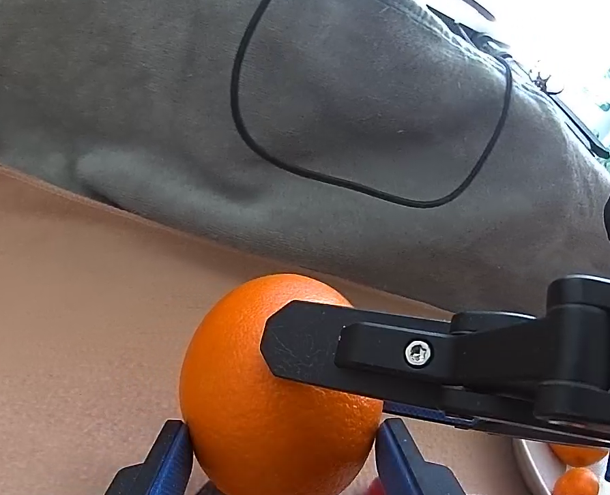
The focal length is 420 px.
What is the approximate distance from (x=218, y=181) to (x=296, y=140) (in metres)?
0.053

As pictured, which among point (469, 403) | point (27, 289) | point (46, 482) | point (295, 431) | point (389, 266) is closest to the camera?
point (469, 403)

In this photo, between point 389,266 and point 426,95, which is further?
point 389,266

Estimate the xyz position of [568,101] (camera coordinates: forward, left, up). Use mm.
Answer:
(470, -359, 216)

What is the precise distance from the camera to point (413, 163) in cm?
24.7

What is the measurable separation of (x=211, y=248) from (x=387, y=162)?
12.1 centimetres

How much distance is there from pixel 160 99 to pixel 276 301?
0.528 feet

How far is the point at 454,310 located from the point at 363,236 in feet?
0.420

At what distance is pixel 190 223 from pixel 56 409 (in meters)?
0.137

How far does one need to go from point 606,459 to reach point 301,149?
374mm

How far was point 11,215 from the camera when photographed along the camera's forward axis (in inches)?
7.94

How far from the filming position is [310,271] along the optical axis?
0.933 ft

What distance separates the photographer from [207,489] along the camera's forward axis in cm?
13.7

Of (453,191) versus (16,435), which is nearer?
(16,435)

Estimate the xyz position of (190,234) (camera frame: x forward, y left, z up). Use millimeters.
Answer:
(253, 70, 9)

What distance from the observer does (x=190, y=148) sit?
0.234 meters

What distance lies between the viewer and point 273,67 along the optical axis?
0.203 m

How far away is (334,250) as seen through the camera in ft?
0.864

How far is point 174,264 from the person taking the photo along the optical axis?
0.242 metres

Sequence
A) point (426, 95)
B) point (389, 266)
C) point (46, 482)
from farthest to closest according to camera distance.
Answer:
point (389, 266)
point (426, 95)
point (46, 482)

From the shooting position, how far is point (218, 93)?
213mm

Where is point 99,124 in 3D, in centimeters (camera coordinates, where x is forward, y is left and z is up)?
(22.5, 12.1, 7.9)

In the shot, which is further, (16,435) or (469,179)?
(469,179)
